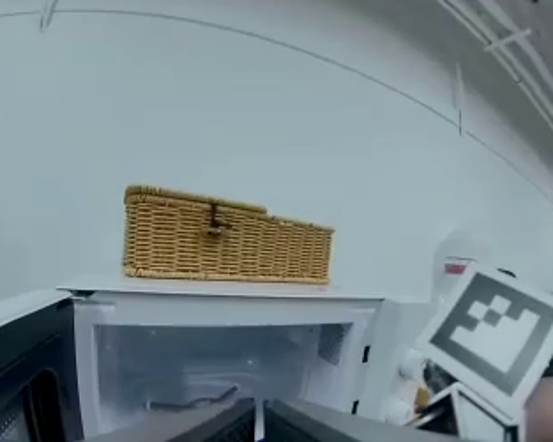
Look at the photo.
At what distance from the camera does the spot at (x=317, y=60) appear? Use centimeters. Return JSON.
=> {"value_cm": 146.7}
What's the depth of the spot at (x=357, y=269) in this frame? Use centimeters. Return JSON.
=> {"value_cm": 141.7}
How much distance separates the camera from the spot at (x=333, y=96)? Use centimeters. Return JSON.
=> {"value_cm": 147.4}
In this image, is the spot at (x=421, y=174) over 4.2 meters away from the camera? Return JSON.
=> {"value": false}
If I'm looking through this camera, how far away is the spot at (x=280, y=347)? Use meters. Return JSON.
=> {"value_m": 0.447}
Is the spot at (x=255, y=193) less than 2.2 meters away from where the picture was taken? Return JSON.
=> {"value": true}
